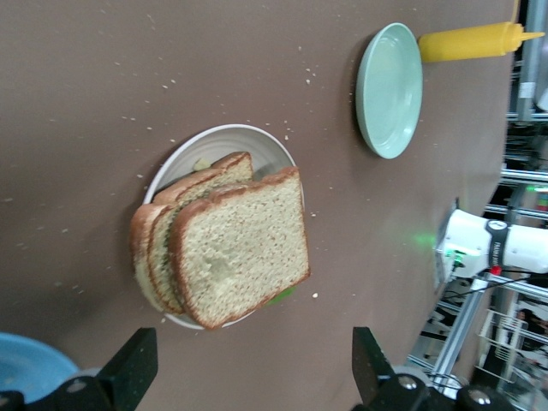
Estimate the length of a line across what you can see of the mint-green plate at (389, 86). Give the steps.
Actual size ≈ 19.1 cm
Edge pixels: (383, 156), (395, 23)
Size in pixels = √((395 − 383)² + (156 − 23)²) = 134 px
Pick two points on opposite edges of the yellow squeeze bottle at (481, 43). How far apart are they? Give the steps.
Actual size ≈ 4.8 cm
Edge pixels: (479, 25), (484, 57)
Size in pixels = √((484 − 479)² + (57 − 25)²) = 32 px
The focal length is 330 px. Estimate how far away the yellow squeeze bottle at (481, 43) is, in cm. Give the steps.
Distance = focal length × actual size / size in pixels = 330 × 4.8 / 32 = 49.5 cm
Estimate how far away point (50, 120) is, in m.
0.22
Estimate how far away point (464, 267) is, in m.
0.90
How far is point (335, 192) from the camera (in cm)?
48.0
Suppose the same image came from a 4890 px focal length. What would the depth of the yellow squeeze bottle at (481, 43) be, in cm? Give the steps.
Distance = focal length × actual size / size in pixels = 4890 × 4.8 / 32 = 733.5 cm
